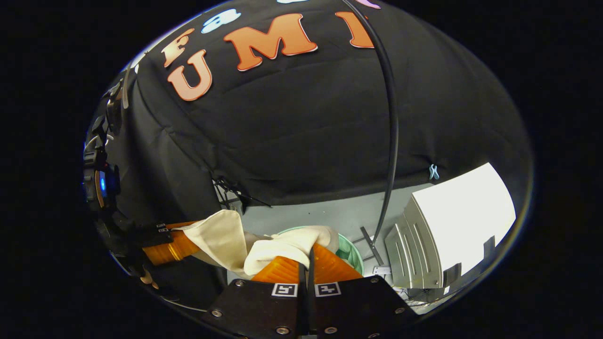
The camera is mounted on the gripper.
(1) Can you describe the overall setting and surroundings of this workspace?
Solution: The view is a round, wide-angle picture with dark corners, showing a pale grey surface in front of a black fabric backdrop. Colourful letters are attached to the backdrop, and a white, box-like object stands on the right. A long black cable hangs down through the middle of the scene.
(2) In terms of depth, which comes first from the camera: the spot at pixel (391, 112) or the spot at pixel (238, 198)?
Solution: The spot at pixel (391, 112) is closer to the camera.
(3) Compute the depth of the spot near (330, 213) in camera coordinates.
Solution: Approximately 1082 mm.
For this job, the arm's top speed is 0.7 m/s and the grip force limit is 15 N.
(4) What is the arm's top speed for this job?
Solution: The arm's top speed for this job is 0.7 m/s.
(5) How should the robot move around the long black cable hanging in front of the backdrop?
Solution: Move slowly and keep the arm clear of the cable so it does not snag or get pulled.
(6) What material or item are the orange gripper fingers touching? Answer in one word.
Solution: Cloth
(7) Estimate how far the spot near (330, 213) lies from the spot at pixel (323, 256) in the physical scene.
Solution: My estimate is 1026 mm.
